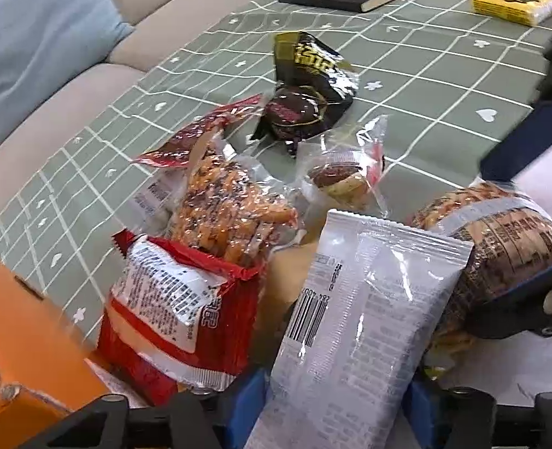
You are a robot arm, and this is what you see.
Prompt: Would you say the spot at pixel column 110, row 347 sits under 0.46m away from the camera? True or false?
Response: true

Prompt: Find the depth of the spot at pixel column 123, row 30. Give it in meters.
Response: 0.834m

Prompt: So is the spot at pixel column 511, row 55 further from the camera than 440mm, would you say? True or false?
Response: false

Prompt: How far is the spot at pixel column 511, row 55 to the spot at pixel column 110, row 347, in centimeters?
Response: 35.1cm

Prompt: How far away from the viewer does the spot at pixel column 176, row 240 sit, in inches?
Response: 8.3in

